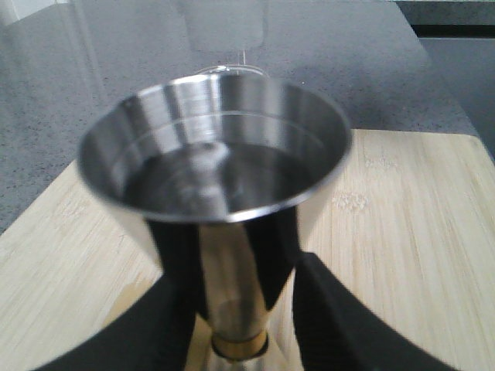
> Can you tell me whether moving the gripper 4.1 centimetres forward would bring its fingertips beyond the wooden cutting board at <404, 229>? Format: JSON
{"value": false}
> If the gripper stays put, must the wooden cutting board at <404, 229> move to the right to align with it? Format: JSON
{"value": false}
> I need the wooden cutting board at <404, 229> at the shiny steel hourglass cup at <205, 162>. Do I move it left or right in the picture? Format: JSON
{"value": "left"}
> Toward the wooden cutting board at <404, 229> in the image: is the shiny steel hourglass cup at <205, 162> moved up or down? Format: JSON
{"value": "down"}
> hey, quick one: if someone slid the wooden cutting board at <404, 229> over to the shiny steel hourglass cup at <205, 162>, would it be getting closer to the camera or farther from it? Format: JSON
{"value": "closer"}
